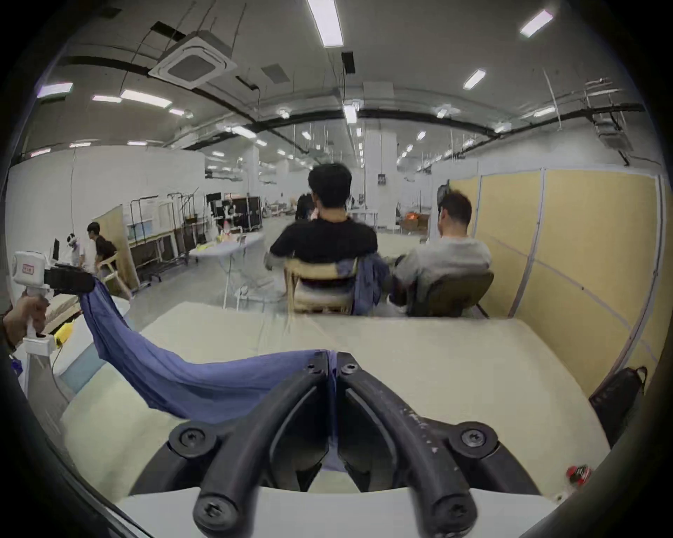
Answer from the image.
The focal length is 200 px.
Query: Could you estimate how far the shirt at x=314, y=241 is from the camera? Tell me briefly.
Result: The estimated depth of the shirt at x=314, y=241 from the camera is 92.7 cm.
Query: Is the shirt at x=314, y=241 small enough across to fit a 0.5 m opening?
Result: yes
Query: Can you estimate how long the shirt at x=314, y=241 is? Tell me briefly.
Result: The maximum extent of the shirt at x=314, y=241 is roughly 51.3 cm.
